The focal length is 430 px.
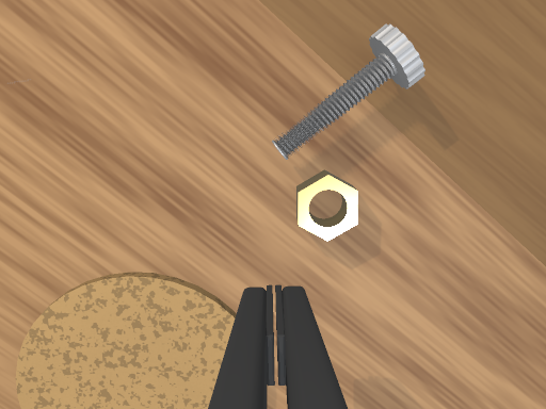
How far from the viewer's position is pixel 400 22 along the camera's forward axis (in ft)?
0.446

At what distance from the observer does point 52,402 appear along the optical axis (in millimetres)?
162

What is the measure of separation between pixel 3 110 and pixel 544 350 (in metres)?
0.210

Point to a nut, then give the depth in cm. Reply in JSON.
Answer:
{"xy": [334, 222], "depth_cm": 14.4}

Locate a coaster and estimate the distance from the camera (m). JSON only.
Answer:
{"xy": [125, 346], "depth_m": 0.157}

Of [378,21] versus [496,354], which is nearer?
[378,21]

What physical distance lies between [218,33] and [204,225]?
0.207 ft

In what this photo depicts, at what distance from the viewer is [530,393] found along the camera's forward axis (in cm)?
16.8

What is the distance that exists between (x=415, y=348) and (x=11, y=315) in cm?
15.0

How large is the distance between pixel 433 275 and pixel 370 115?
62 millimetres

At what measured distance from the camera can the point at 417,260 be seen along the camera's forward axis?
0.154 m

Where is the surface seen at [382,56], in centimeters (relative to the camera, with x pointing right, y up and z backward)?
(3.2, 4.3, -12.6)

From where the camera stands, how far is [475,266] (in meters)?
0.155

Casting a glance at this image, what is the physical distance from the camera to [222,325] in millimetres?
155

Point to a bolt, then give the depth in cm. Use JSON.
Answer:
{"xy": [386, 64], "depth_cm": 12.6}

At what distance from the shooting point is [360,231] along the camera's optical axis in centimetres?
15.1

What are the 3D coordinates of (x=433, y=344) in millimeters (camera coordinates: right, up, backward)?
(60, -53, -162)

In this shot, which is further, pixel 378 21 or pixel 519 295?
pixel 519 295

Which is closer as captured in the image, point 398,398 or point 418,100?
point 418,100

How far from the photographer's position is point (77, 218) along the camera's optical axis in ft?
0.490
